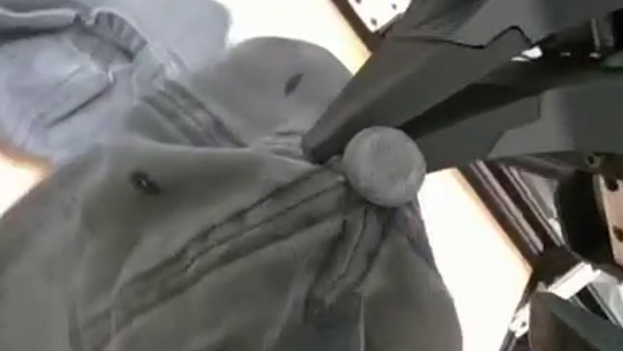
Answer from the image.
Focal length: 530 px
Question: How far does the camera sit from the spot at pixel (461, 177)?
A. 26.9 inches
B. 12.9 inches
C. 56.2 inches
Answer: A

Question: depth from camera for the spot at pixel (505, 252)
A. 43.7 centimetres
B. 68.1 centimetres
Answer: B

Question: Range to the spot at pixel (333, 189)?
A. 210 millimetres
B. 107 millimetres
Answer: B

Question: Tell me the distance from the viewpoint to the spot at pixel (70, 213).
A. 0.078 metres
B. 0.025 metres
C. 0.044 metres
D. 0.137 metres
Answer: D

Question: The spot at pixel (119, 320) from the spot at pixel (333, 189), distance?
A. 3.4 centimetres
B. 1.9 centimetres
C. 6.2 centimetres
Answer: C

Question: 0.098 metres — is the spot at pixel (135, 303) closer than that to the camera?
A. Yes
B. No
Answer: B

